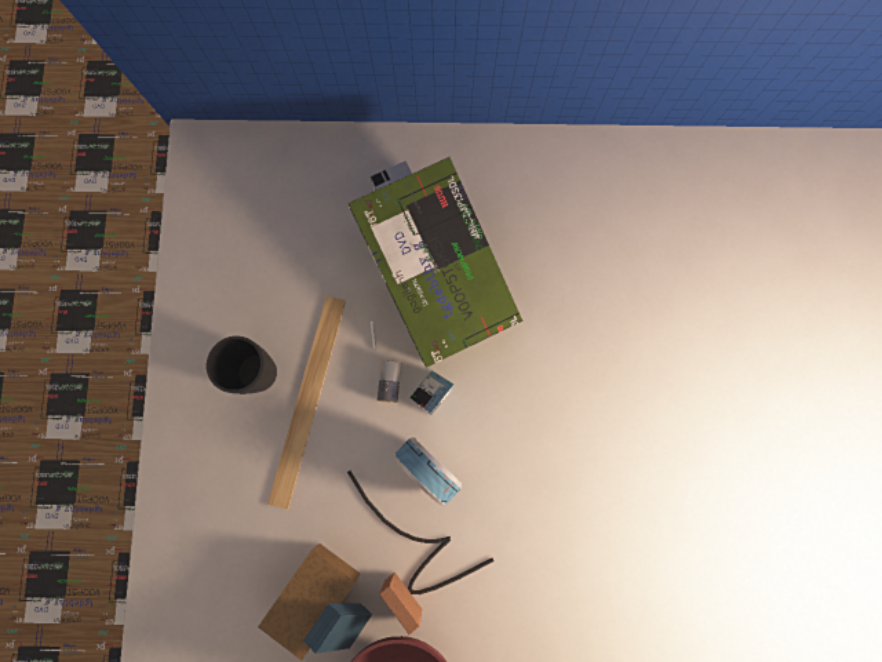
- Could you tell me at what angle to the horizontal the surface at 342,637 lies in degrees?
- 68°.
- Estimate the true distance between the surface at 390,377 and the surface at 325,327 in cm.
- 11.1 cm.
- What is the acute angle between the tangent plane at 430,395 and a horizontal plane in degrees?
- 53°.
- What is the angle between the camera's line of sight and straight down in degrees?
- 10°.
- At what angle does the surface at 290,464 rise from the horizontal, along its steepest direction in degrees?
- 0°.
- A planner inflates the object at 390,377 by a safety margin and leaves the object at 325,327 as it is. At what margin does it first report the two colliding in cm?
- 6.7 cm.
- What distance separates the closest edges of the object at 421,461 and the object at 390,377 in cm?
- 5.0 cm.
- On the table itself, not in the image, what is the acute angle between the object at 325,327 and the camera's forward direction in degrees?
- 15°.
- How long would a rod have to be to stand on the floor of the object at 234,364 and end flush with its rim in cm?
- 8.6 cm.
